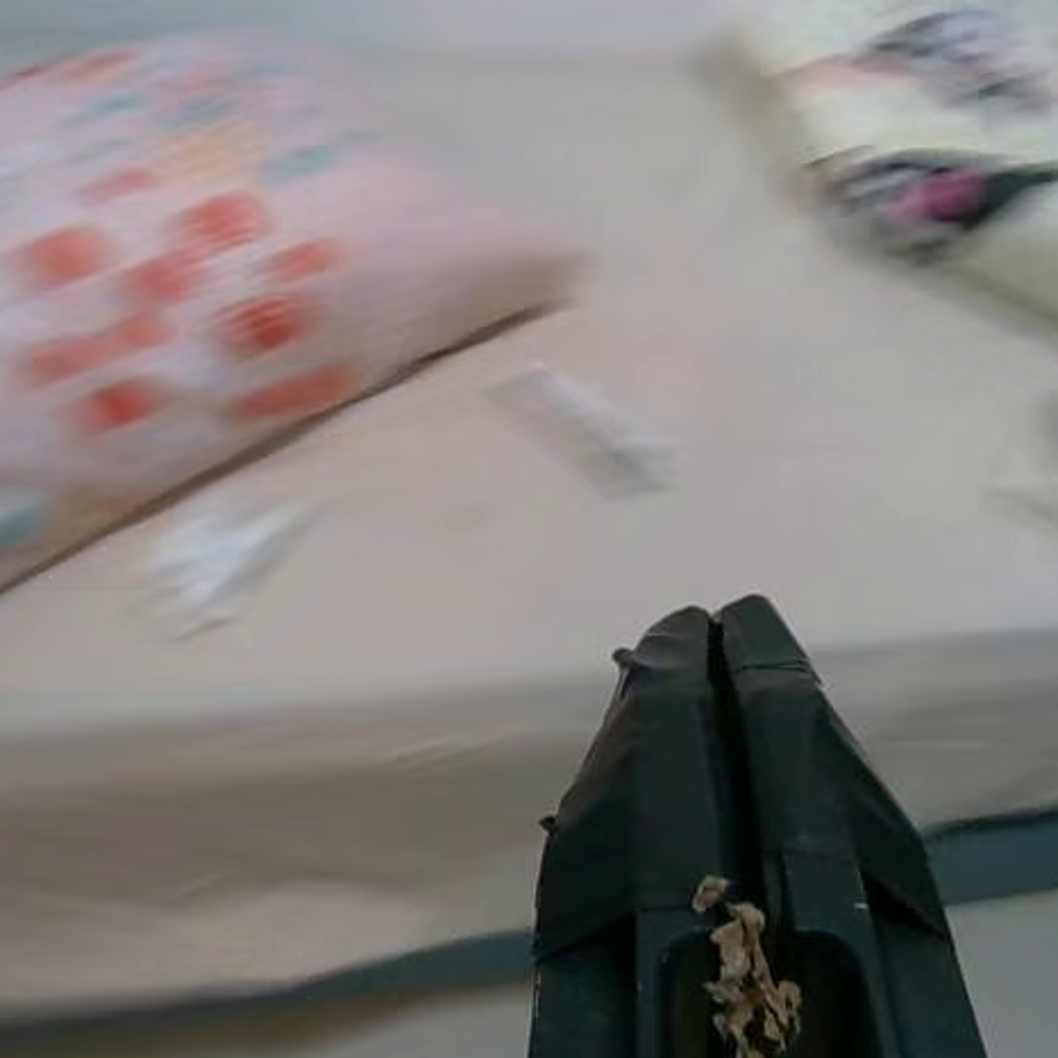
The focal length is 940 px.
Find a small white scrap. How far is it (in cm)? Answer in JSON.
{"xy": [219, 546], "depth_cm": 50.3}
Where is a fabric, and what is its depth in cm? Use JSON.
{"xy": [1027, 146], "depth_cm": 76.0}
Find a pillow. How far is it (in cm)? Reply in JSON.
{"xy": [164, 250], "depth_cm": 48.5}
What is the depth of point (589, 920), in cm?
6.6
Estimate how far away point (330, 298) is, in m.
0.536
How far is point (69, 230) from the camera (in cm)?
46.8
